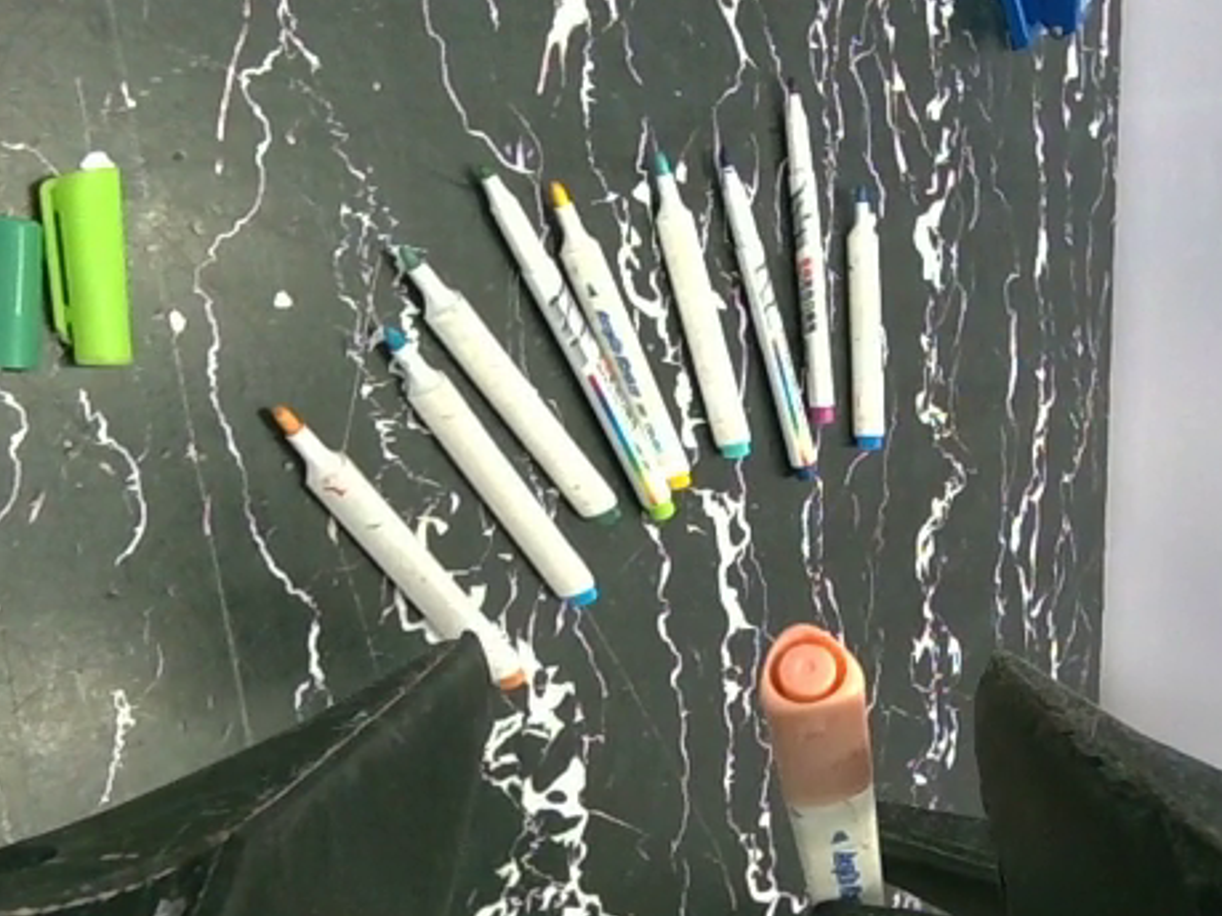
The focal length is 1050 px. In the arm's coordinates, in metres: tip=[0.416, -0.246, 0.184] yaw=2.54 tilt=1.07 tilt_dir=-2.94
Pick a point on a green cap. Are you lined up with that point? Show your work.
Green cap: pixel (1, 256)
Going straight down, the gripper lands at: (187, 528)
Gap right in the image ≈ -0.035 m
Gap up in the image ≈ 0.062 m
Image right, in the arm's axes = (cos(yaw), sin(yaw)) = (cos(2.54), sin(2.54)) = (-0.824, 0.566)
Image up, in the arm's axes = (-sin(yaw), cos(yaw)) = (-0.566, -0.824)
Move = gap right × image right + gap up × image up = -0.035 × (-0.824, 0.566) + 0.062 × (-0.566, -0.824) = (-0.006, -0.071) m
New position = tip + move = (0.416, -0.246) + (-0.006, -0.071) = (0.410, -0.317) m
Length of the move = √((-0.006)² + (-0.071)²) = 0.071 m
Lined up (within 0.02 m)? 0.071 ≥ 0.02, so no
